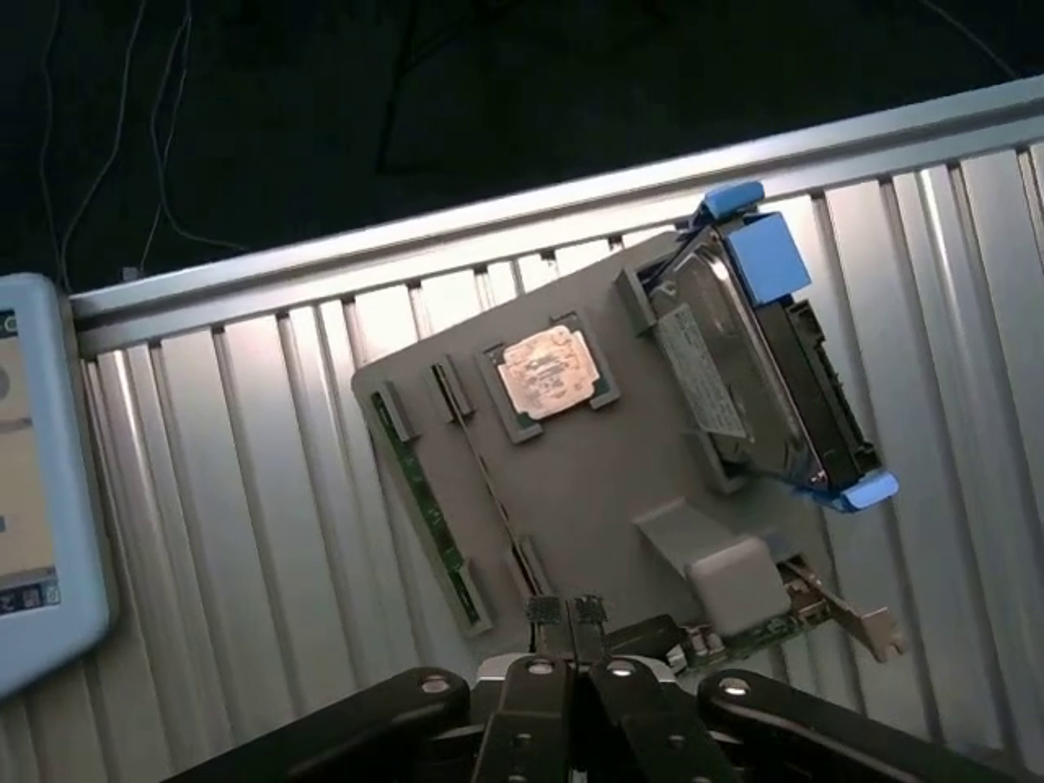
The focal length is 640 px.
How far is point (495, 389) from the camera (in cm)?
35.3
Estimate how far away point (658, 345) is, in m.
0.360
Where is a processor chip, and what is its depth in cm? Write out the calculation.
Position in the image: (548, 374)
Endpoints: (508, 390), (591, 354)
Size in pixels = √((591 - 508)² + (390 - 354)²) = 90 px
True size ≈ 5.0 cm
Depth = focal length · true size / size in pixels = 640 · 5.0 / 90 = 35.6 cm
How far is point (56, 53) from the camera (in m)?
1.247
